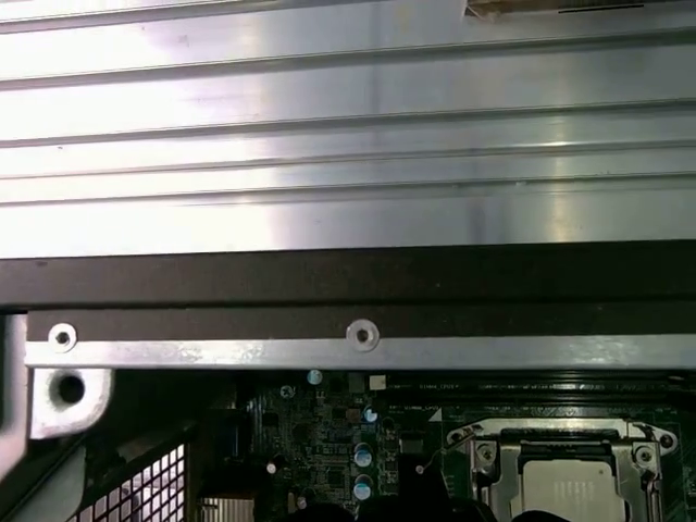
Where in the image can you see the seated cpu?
(566, 479)

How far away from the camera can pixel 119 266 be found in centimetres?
7.1

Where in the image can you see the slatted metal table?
(327,163)
